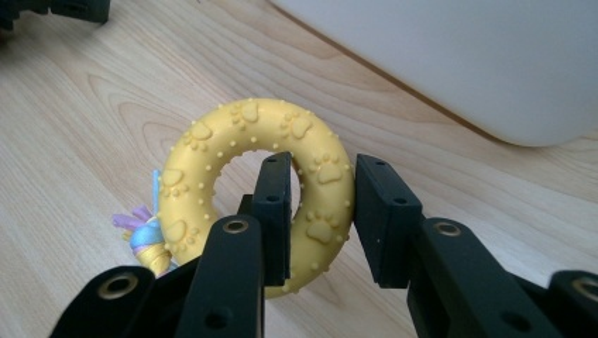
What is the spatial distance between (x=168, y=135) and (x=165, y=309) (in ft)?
0.549

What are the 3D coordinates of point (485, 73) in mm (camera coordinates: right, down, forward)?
(88, -45, 143)

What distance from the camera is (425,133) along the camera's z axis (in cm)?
18.7

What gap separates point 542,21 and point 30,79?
1.100ft

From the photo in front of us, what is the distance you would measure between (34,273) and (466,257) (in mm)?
229

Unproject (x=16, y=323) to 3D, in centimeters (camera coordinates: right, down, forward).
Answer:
(-15.7, 8.6, 17.1)

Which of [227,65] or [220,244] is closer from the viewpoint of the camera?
[220,244]

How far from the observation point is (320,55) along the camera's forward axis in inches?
8.69

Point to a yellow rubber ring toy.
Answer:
[212, 183]

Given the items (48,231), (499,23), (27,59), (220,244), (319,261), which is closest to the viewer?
(220,244)

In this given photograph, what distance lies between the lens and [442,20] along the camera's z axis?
13.8 centimetres

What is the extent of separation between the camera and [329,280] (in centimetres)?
16.1

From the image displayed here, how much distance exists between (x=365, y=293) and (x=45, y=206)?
20.7 centimetres

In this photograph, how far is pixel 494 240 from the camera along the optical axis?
15.9 centimetres

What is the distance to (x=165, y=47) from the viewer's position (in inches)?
9.60

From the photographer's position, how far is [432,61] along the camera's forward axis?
0.525 feet

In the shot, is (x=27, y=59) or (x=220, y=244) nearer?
(x=220, y=244)

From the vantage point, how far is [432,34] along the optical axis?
14.7 cm
